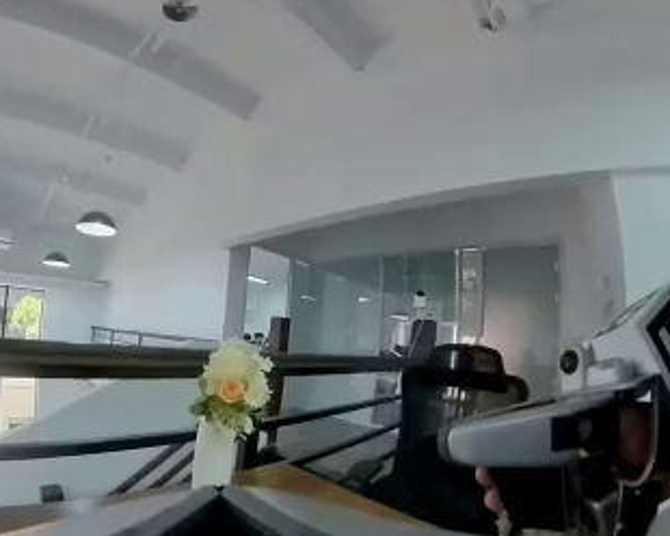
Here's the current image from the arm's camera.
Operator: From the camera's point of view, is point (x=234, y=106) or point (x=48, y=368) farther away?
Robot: Point (x=234, y=106).
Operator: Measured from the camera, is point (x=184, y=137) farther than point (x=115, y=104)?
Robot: Yep.
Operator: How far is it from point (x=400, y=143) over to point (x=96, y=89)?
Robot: 3.23 meters.
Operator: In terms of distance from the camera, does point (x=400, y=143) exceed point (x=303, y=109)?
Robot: Nope.
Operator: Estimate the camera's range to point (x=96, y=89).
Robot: 2.85 meters.
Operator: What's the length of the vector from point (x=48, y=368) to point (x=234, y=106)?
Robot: 3.71 meters.
